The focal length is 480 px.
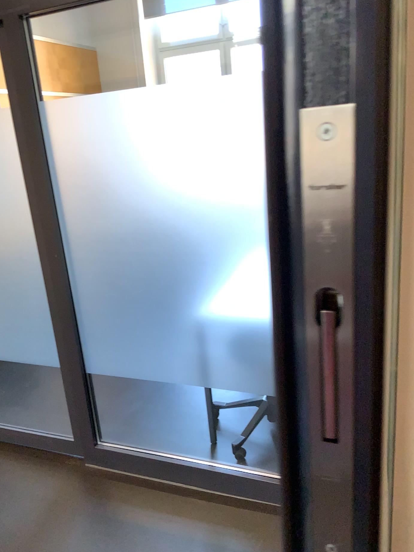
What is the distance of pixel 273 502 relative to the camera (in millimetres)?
2059

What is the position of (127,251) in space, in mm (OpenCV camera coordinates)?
(-333, -104, 2003)

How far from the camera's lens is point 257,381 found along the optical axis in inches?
77.2

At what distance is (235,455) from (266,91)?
2.33 m

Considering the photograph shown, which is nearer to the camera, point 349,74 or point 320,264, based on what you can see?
point 349,74

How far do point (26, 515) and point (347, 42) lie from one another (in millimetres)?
2391

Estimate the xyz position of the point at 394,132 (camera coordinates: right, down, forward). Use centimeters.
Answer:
(11, -9, 29)

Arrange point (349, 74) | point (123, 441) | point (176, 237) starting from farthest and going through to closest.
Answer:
point (123, 441), point (176, 237), point (349, 74)

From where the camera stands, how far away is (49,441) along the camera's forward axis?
2544 mm

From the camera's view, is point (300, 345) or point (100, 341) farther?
point (100, 341)

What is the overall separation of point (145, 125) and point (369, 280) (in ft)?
5.42

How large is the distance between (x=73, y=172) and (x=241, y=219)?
746 mm

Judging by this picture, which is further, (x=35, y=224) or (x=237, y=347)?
(x=35, y=224)

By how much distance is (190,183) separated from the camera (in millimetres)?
1807

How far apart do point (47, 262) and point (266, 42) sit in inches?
80.7

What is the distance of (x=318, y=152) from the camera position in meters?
0.27

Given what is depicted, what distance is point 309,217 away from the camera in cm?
28

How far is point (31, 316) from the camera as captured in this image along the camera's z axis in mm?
2382

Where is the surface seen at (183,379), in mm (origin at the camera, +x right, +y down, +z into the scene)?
(-101, 447, 2080)

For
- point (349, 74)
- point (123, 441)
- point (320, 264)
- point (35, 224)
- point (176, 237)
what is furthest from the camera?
point (123, 441)

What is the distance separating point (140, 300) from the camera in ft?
6.76

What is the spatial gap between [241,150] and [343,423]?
1472 mm

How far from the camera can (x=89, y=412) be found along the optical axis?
242cm
